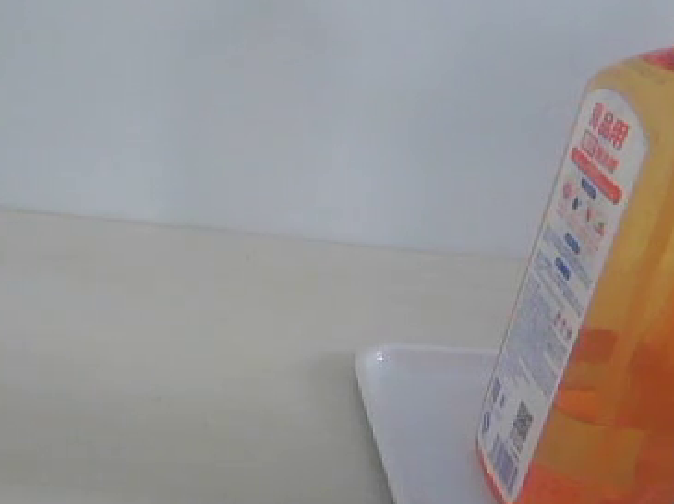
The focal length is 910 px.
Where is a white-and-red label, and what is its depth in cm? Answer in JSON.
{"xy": [608, 146], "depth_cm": 34.8}
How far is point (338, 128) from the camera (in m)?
0.637
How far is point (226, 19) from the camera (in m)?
0.597
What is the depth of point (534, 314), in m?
0.399
